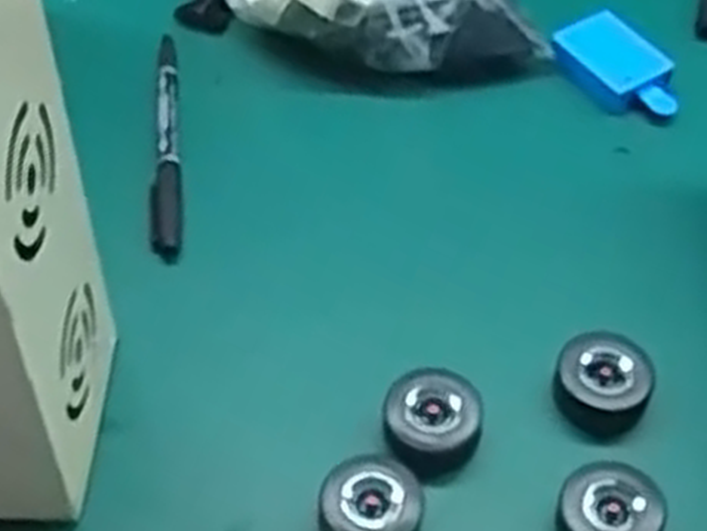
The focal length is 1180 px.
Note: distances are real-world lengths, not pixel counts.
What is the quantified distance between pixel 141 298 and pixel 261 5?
17.0 centimetres

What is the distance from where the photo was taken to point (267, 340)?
1.647ft

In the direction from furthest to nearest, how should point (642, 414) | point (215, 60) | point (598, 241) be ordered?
point (215, 60) > point (598, 241) > point (642, 414)

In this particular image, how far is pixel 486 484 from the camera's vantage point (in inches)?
18.01

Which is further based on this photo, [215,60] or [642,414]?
[215,60]

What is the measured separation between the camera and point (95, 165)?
20.66 inches

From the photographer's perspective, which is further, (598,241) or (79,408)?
(598,241)

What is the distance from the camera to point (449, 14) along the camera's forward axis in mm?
566

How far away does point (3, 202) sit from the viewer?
0.331 metres

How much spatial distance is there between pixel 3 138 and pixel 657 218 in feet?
1.025

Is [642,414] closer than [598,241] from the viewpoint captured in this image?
Yes

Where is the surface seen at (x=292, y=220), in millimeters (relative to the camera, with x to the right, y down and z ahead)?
(-28, -21, 537)

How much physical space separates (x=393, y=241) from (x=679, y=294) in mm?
127

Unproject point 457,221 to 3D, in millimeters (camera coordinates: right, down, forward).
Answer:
(48, -20, 543)

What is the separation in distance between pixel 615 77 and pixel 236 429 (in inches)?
10.05

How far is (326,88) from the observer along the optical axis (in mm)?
594

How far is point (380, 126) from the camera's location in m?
0.579

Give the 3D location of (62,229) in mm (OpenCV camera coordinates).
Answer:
(-96, -12, 390)

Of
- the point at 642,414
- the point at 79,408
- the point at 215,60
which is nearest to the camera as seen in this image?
the point at 79,408

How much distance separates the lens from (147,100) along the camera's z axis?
0.562 metres

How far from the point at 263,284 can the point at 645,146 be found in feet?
0.642

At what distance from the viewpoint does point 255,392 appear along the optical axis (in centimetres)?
48.7

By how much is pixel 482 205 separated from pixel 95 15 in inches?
8.88
